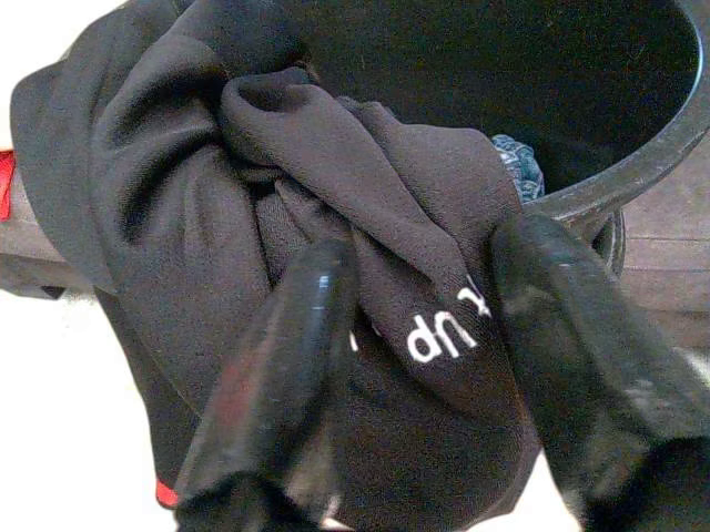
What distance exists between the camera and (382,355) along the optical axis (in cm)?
10.6

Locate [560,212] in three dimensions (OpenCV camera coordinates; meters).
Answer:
(0.059, -0.013, 0.129)

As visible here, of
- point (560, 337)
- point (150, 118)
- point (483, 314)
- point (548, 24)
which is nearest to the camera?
point (560, 337)

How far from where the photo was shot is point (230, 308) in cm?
10.9

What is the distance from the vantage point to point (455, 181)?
0.107 m

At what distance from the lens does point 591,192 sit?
0.131 meters

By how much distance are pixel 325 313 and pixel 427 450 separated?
59mm

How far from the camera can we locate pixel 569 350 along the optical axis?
0.063 meters

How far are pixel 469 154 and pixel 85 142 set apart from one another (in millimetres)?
130

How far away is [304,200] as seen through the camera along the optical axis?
11.8cm

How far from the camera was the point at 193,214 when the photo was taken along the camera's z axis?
4.74 inches

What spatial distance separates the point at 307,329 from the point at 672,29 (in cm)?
22.7

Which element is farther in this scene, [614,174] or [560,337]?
[614,174]

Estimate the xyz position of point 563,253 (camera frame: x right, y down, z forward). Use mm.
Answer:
(35, -1, 76)

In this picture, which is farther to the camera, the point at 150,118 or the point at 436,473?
the point at 150,118

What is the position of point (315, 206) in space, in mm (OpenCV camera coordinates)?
(-11, -13, 116)

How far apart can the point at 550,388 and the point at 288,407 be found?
3.9 cm

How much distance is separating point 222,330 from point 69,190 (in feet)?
0.292

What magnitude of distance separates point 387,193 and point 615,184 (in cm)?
7.3

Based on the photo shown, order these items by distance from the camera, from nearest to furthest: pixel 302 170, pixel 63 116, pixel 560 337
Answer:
1. pixel 560 337
2. pixel 302 170
3. pixel 63 116

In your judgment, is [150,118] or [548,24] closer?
[150,118]

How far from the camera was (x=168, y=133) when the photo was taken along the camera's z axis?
0.135 meters

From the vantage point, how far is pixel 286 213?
120 mm
